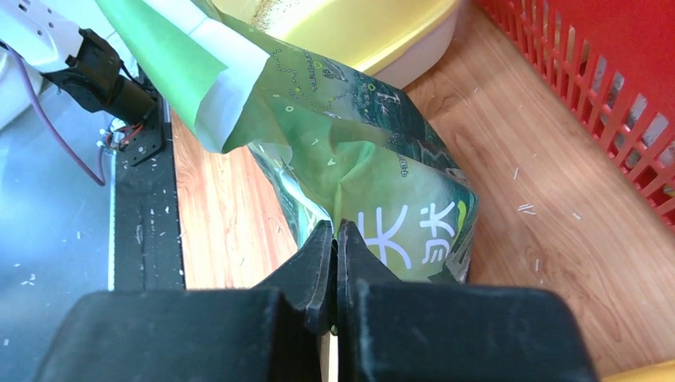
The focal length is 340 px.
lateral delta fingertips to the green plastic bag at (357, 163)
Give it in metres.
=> Right by 0.016 metres
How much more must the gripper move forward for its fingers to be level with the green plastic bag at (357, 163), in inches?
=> 1.0 inches
